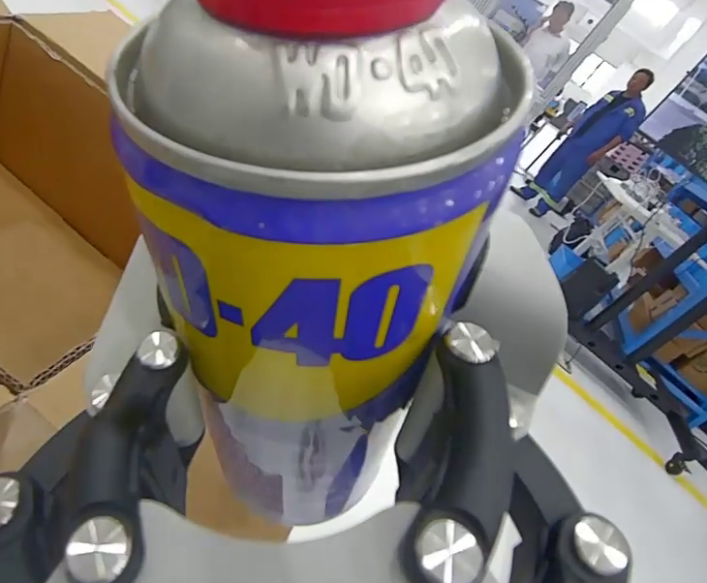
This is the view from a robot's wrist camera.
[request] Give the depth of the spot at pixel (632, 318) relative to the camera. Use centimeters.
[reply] About 302.1 cm.
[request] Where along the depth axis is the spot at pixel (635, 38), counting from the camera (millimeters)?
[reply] About 4843 mm.
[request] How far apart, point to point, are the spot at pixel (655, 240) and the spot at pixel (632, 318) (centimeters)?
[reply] About 49.8 cm.
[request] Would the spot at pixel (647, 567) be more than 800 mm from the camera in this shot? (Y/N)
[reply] Y.
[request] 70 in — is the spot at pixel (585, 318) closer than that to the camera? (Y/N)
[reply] N.
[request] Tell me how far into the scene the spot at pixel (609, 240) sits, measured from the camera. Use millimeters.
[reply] About 3541 mm.
